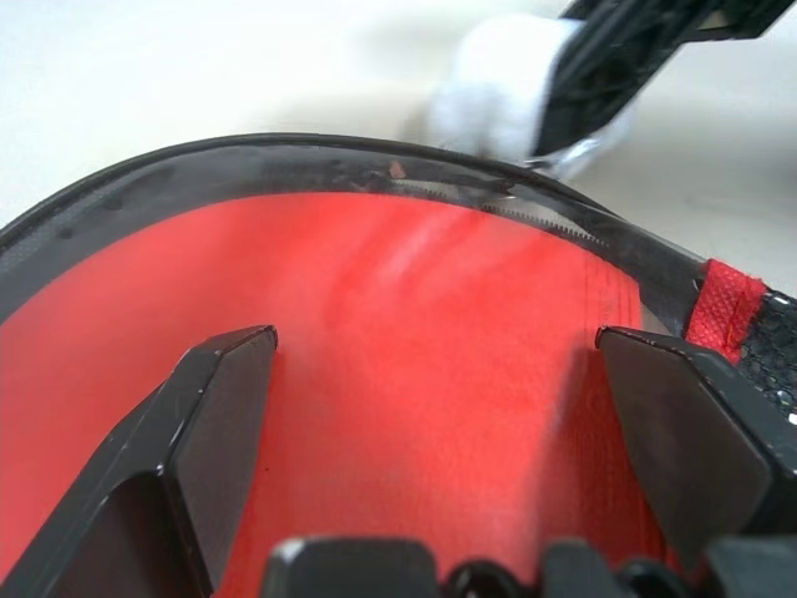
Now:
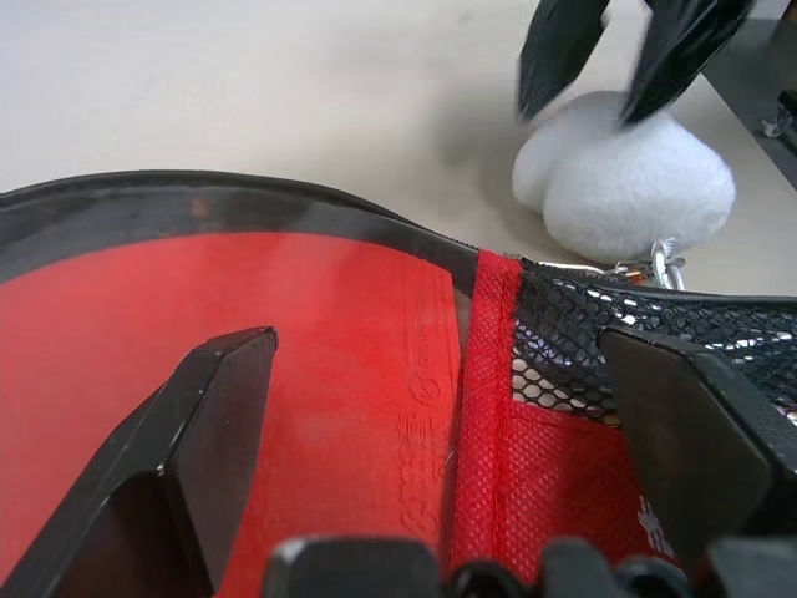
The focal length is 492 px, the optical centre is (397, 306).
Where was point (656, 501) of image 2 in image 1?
on the gripper
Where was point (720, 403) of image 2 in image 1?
on the gripper
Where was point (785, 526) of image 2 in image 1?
on the gripper
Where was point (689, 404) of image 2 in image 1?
on the gripper
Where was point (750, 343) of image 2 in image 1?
out of view
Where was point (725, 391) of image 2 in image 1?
on the gripper
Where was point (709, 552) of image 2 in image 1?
on the gripper
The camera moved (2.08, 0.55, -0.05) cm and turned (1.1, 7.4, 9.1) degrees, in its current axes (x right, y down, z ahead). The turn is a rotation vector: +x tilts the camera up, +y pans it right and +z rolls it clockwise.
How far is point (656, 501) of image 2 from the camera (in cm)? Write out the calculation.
In image 1: it moves with the camera, so can't triangulate
Depth by eye ≈ 8.2 cm
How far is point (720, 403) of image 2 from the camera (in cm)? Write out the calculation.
In image 1: it moves with the camera, so can't triangulate
Depth by eye ≈ 6.5 cm
